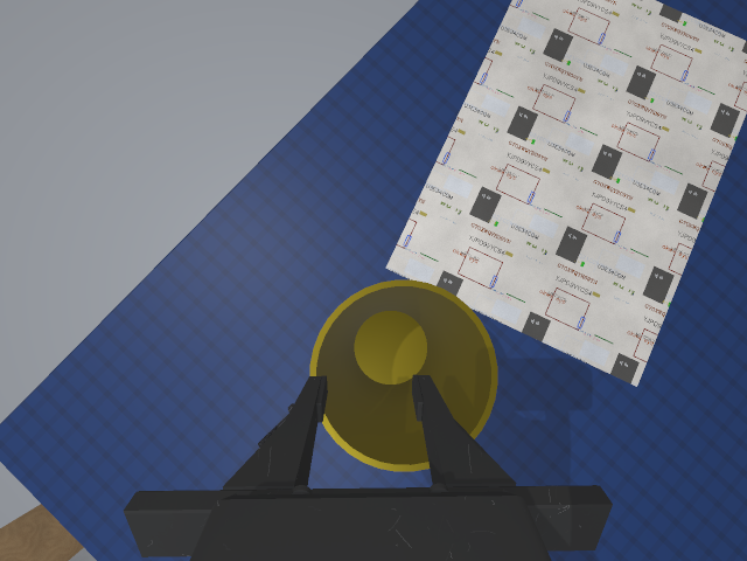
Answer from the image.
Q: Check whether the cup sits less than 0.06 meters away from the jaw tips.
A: No
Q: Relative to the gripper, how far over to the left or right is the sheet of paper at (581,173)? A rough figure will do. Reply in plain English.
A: Compared with the fingertips, the sheet of paper sits off to the side by 0.17 meters right.
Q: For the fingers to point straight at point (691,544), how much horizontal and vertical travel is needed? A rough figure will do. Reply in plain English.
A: To line the gripper up with point (691,544), it should move 0.23 meters right and 0.17 meters down.
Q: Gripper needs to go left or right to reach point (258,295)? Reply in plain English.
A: For alignment with point (258,295), the direction of travel is left.
